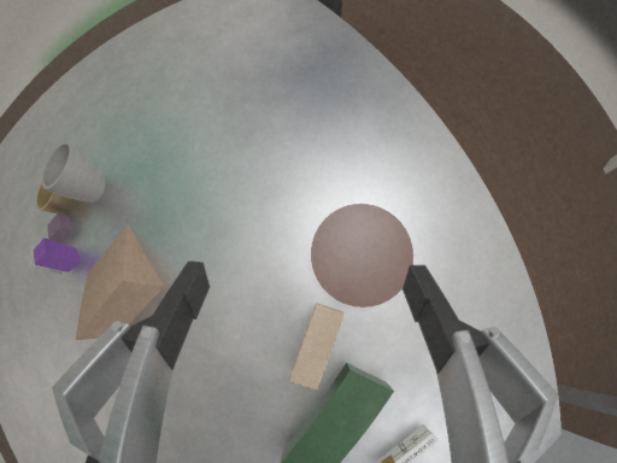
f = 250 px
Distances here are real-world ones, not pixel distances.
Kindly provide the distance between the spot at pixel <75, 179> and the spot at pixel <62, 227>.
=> 9.6 cm
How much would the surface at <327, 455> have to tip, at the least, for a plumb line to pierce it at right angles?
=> 0°
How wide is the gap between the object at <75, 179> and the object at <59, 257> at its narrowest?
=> 5.7 cm
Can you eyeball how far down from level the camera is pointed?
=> 75°
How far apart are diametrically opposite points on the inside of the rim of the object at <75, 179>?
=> 5.7 cm
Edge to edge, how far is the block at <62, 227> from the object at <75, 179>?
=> 4.3 cm
